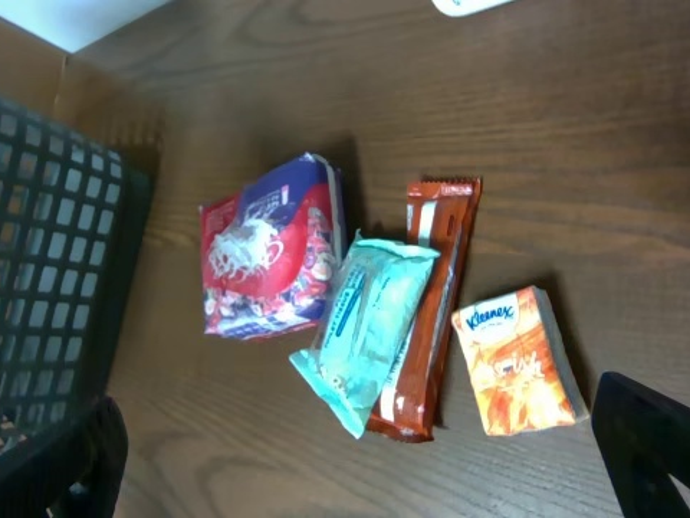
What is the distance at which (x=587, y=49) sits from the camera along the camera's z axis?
29.3 centimetres

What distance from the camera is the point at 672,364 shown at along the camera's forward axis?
0.777ft

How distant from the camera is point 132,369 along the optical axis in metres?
0.526

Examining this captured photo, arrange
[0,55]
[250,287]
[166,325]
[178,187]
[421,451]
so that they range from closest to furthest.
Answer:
[421,451] → [250,287] → [166,325] → [178,187] → [0,55]

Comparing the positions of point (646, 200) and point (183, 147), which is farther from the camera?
point (183, 147)

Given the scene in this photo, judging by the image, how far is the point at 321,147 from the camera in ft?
1.369

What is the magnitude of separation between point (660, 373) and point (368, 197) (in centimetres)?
22.5

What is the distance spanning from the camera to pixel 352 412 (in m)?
0.293

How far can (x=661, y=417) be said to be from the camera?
7.4cm

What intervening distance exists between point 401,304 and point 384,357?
3.7cm

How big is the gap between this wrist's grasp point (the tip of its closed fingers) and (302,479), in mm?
299

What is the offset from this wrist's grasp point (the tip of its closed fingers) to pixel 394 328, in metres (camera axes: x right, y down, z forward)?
(0.032, 0.010, 0.200)

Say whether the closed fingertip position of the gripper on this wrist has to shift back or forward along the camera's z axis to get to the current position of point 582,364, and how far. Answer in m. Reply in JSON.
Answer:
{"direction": "forward", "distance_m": 0.166}

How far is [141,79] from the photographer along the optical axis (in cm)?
65.5

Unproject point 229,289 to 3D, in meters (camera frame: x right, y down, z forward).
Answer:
(-0.090, 0.024, 0.365)

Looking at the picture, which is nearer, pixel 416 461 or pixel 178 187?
pixel 416 461

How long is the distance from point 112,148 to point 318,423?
20.54 inches

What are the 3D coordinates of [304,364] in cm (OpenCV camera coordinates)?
(-3.0, 7.7, 34.0)

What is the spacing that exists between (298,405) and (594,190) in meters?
0.264

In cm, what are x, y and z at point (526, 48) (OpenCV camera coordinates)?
(12.5, -14.5, 31.8)

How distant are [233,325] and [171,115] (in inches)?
13.80

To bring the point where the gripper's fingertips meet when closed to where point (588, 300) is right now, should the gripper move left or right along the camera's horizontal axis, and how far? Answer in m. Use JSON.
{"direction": "right", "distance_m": 0.140}

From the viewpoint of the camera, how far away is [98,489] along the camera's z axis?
0.279 feet

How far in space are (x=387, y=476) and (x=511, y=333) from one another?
0.457 ft

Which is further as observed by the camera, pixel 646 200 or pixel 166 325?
pixel 166 325

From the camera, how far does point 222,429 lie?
422 mm

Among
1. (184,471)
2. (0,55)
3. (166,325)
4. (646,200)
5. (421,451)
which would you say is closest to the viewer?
(646,200)
